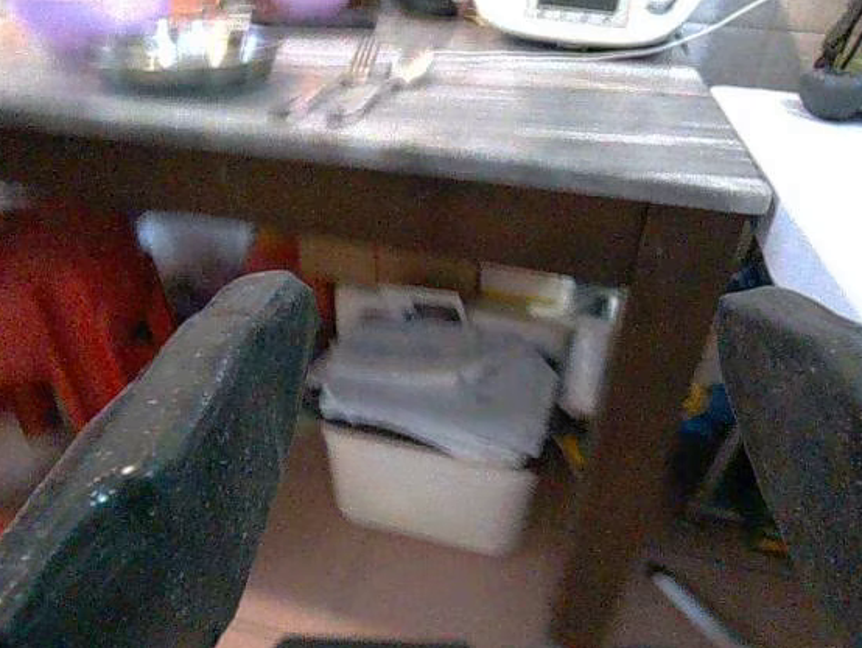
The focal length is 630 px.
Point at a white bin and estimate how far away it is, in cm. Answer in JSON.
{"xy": [394, 485], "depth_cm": 93.3}
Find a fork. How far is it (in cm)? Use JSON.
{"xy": [355, 73], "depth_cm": 57.3}
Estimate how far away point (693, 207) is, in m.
0.39
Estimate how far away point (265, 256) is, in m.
1.12
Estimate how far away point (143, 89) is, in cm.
49.5
